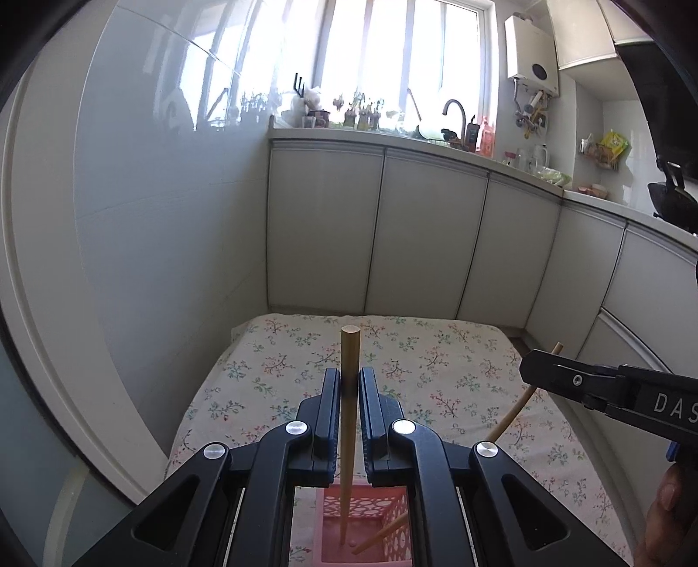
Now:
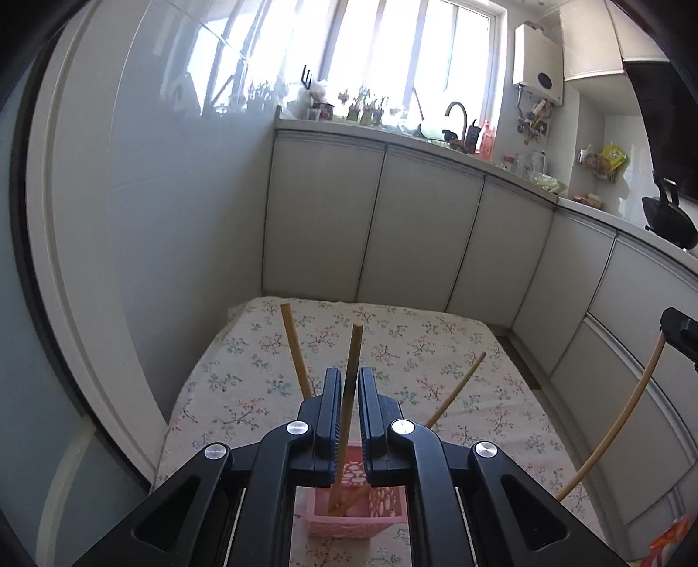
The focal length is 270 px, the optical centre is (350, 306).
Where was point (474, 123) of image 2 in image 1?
[473, 120]
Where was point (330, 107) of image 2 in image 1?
[326, 114]
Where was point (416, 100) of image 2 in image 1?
[412, 101]
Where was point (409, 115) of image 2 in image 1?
[406, 116]
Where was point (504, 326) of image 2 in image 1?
[517, 327]
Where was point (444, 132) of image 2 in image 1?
[443, 131]
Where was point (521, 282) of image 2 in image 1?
[533, 281]
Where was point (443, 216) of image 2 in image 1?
[449, 218]
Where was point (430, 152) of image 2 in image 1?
[431, 153]
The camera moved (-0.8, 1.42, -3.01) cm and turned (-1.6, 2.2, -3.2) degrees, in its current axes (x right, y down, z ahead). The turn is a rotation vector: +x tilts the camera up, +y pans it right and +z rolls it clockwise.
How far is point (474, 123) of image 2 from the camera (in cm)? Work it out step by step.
Match in image 1: (473, 120)
Lens distortion: too large to triangulate
Depth by eye ≈ 123.2 cm
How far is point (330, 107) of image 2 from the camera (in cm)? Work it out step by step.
Match in image 1: (326, 114)
Lens distortion: too large to triangulate
Depth by eye ≈ 119.7 cm
